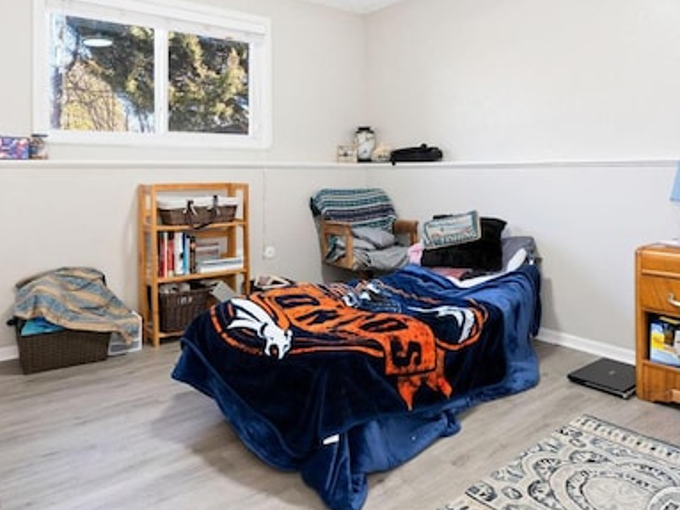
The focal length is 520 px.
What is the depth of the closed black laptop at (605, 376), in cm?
270.3
